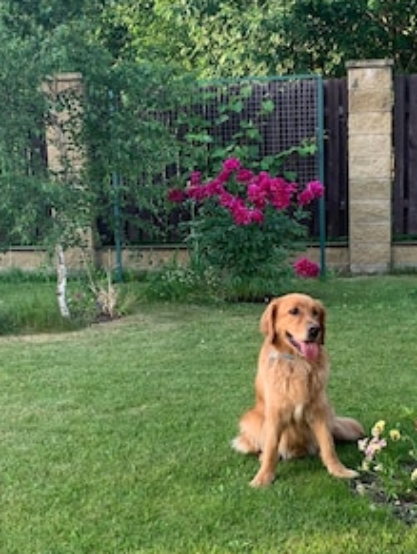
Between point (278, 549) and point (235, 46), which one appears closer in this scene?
point (278, 549)

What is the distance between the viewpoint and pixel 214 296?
1001cm

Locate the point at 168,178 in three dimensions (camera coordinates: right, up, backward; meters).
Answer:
(-0.49, 1.23, -11.76)

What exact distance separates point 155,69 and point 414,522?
21.8 ft

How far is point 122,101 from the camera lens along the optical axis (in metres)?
9.44

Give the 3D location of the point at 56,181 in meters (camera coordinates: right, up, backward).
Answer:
(-1.43, 0.89, -8.96)

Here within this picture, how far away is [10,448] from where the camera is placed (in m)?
5.07

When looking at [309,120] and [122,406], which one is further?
[309,120]

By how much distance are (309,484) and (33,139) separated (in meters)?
5.63

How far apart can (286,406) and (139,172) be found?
215 inches

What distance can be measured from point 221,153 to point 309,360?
6.61 m

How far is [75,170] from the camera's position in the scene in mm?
9331

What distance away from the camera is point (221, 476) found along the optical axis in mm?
4468

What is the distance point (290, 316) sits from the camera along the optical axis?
441 cm

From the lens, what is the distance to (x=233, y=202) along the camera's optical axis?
959 cm

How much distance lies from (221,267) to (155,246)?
238 cm

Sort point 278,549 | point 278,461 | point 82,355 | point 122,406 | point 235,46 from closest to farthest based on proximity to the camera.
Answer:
point 278,549 → point 278,461 → point 122,406 → point 82,355 → point 235,46

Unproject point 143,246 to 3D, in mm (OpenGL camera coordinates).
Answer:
(-832, 386, -12151)

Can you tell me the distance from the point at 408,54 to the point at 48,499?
550 inches

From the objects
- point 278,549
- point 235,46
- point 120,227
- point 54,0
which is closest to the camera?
point 278,549

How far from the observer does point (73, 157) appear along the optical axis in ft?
31.0

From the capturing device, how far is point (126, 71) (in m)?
9.27

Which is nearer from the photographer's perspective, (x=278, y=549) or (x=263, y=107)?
(x=278, y=549)
